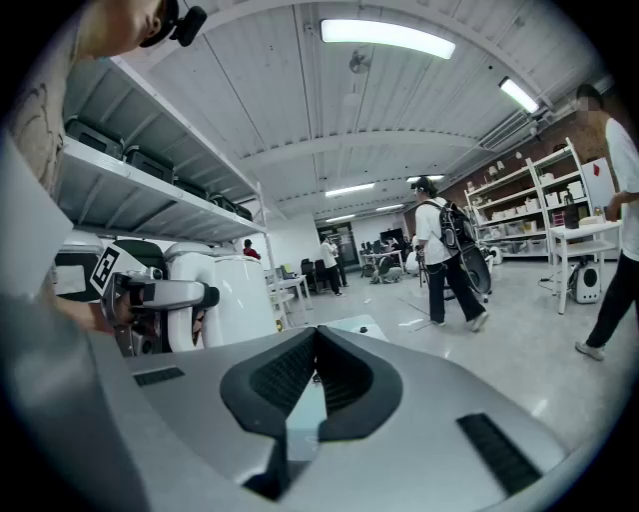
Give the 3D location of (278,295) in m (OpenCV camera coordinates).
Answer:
(-0.438, 0.436, 1.508)

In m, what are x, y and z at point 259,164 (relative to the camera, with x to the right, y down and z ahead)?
(-1.030, -1.501, 2.232)

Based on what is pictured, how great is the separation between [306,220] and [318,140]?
2.85 meters

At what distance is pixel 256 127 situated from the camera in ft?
5.30

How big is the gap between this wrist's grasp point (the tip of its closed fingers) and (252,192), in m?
1.72

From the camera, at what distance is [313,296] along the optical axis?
4.14 meters

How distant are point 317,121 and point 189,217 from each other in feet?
6.92

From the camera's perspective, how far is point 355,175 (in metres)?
3.67

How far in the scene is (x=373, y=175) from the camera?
3.78 metres

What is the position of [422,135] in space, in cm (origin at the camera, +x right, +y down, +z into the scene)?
(193.4, -222.6, 208.6)

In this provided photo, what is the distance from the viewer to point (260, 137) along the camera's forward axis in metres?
1.83

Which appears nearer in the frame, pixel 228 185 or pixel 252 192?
pixel 228 185

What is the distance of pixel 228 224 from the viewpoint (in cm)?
101.3

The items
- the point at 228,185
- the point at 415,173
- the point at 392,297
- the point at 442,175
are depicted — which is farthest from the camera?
the point at 415,173

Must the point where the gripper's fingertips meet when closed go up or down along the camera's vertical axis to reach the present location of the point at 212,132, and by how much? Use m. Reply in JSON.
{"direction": "up", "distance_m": 1.638}

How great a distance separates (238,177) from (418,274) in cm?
459.2

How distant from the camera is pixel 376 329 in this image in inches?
27.63

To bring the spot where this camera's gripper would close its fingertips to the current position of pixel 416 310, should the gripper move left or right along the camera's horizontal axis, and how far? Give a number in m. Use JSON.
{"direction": "right", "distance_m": 1.450}

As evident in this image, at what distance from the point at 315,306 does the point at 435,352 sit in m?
2.53

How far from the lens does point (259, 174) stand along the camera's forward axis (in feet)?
9.01

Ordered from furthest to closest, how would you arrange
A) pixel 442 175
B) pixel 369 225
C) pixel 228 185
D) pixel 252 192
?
pixel 369 225
pixel 442 175
pixel 252 192
pixel 228 185

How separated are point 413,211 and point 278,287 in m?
5.44

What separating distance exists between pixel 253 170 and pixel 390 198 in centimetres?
446.7

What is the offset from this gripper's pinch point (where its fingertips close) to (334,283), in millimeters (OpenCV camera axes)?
(396, 737, 3820)

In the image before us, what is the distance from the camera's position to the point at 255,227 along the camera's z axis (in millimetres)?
1260

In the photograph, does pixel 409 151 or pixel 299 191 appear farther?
pixel 299 191

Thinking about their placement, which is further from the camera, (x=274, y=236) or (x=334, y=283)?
(x=274, y=236)
